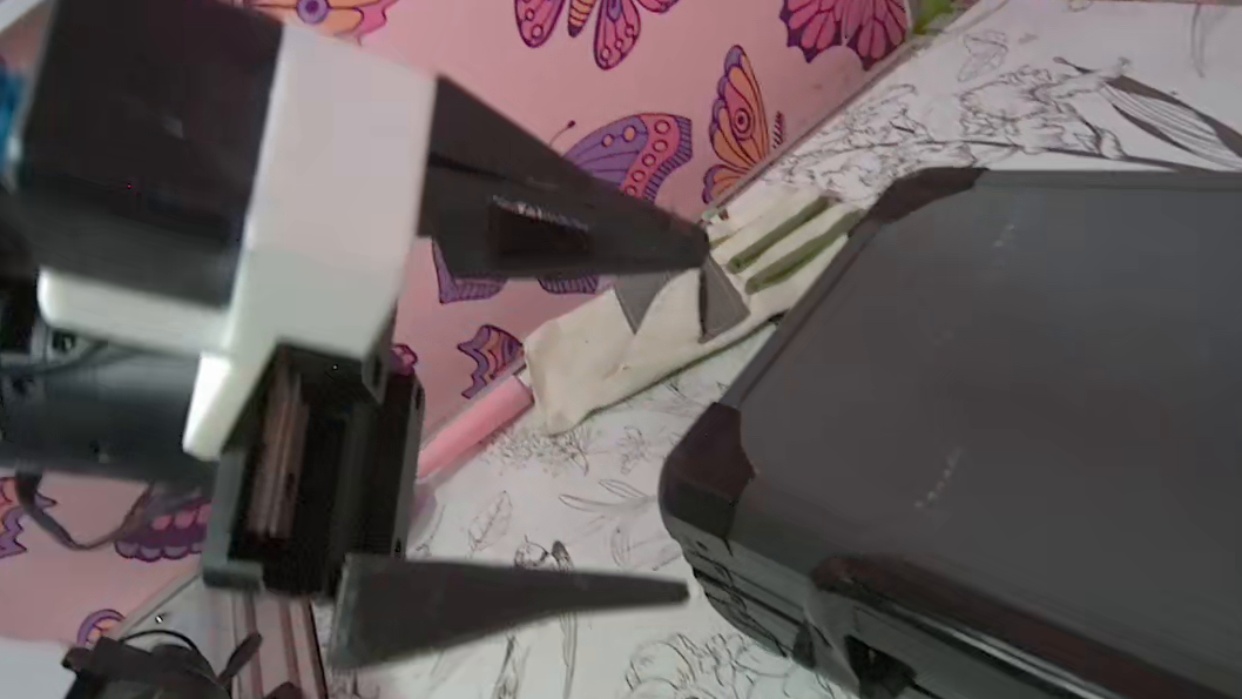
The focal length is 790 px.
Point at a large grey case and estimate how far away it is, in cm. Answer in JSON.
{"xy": [1188, 476], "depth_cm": 23.2}
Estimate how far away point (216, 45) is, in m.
0.094
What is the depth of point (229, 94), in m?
0.094
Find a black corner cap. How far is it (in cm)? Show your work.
Location: (703, 471)
Edges: (686, 524), (735, 407)
Size in the image = sqrt((735 - 686)**2 + (524 - 407)**2) = 127 px
True size ~ 5.2 cm
Depth = focal length * true size / size in the image = 790 * 5.2 / 127 = 32.3 cm
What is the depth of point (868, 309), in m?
0.343
